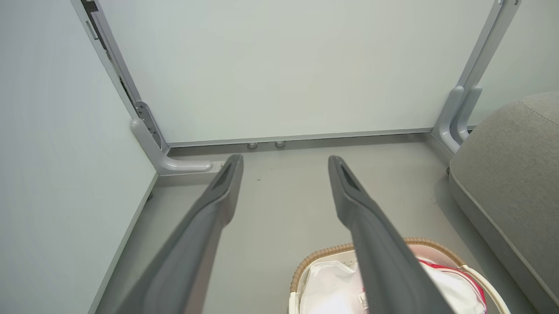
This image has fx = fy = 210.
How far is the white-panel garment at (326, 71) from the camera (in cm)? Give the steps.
True span ~ 93.1 cm
Endpoints: (129, 71), (461, 71)
Span in pixels = 461 - 129 = 332 px
Depth = focal length * true span / span in pixels = 210 * 93.1 / 332 = 58.9 cm
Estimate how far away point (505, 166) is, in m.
0.395
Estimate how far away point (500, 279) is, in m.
0.439
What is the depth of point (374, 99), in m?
0.652
